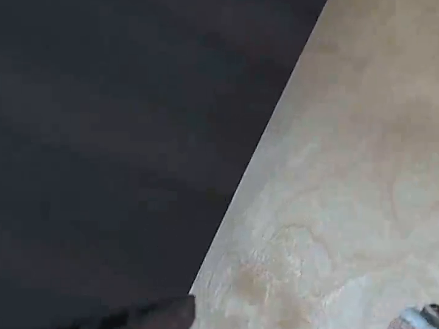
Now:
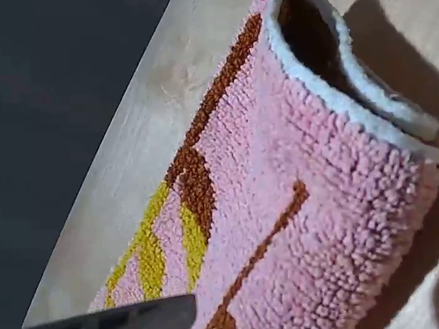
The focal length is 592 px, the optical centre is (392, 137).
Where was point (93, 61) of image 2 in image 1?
[79, 226]
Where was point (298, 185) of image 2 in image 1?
out of view
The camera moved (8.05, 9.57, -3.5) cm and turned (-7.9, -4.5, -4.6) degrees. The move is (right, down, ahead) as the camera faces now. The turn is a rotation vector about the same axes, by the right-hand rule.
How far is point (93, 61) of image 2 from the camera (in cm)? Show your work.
Same point in image 1: (79, 226)
Lens distortion: too large to triangulate
Estimated depth ≈ 89.9 cm
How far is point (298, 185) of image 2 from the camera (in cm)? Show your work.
Same point in image 1: out of view, so can't triangulate
Estimated depth ≈ 15.9 cm
